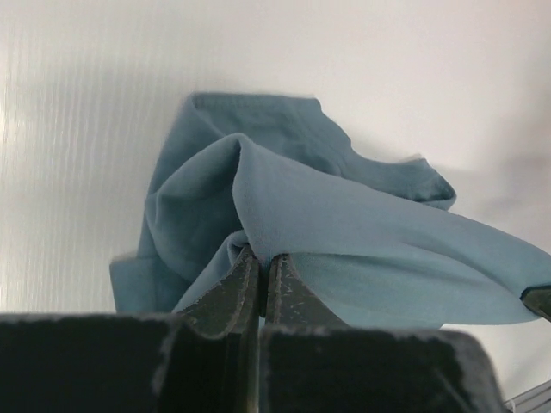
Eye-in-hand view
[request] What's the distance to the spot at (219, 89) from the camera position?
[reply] approximately 24.1 cm
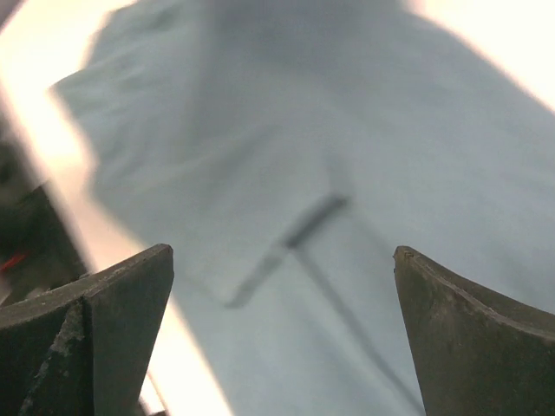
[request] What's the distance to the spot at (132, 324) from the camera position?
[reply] approximately 11.5 cm
